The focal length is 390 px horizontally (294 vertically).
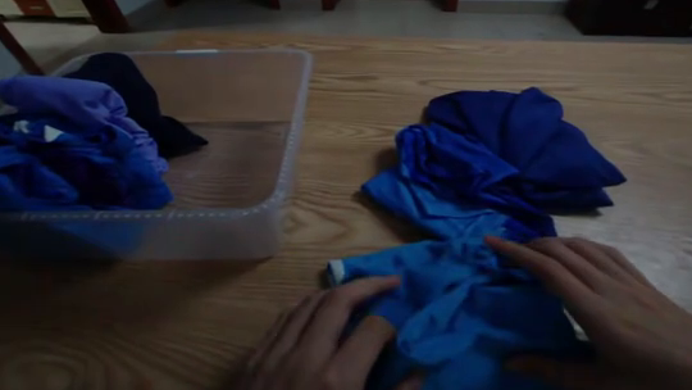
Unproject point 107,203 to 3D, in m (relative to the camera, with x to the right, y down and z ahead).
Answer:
(-0.211, 0.007, 0.374)

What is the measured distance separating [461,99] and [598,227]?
0.787 feet

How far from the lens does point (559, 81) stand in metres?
0.607

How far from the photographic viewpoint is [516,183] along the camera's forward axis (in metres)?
0.415

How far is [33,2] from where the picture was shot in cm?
252.2

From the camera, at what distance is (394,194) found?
43.2 centimetres

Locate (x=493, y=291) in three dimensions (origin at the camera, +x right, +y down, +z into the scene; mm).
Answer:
(106, 84, 322)

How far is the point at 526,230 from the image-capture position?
39.8 centimetres

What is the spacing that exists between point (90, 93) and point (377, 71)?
1.460ft

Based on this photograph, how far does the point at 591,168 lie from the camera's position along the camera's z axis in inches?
16.09

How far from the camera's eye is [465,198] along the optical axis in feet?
1.364

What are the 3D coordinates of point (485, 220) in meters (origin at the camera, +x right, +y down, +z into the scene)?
(0.134, 0.028, 0.404)

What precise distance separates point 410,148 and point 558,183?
0.501 feet

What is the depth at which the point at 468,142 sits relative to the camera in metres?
0.427

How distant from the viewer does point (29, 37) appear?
2685 mm

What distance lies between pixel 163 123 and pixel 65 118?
176 mm
